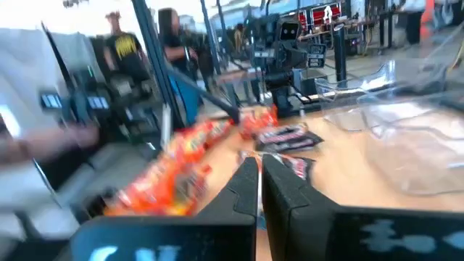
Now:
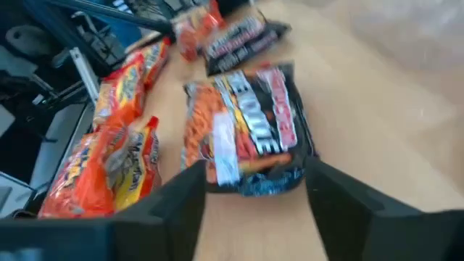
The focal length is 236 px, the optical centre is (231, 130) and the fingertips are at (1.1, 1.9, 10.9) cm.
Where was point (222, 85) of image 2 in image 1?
[264, 158]
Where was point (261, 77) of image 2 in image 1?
[290, 160]
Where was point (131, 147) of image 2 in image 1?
[189, 180]
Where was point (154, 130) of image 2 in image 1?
[206, 175]
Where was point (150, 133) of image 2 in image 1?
[203, 176]
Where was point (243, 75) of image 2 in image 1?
[279, 157]
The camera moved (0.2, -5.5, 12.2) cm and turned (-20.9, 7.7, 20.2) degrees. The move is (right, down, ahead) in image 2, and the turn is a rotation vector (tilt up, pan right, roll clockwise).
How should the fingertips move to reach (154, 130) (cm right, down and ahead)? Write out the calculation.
Same point in image 1: (206, 175)
Lens distortion: small
With the camera's turn undone = (206, 175) rotated by (20.9, -7.7, -20.2) degrees = (176, 101)
Parallax in y = 101 − 130 = -29 px
Pixels from centre = 101 − 130 = -29 px
Depth = (focal length × move down − pixels from centre × move ahead) / parallax = (236 × (-5.5) − (-29) × 12.2) / (-29) = (-1298 − (-353.8)) / (-29) = -944.2 / (-29) = 32.6 cm
Right of the camera = (x − centre x) × depth / focal length = (154 − 231) × 32.6 / 236 = -10.6 cm
Down from the camera = (y − centre y) × depth / focal length = (130 − 130) × 32.6 / 236 = 0.0 cm
Offset = (right, down, depth) − fingertips = (-10.6, 0.0, 32.6) − (1.1, 1.9, 10.9) = (-11.7, -1.9, 21.7) cm
Between the fingers? no
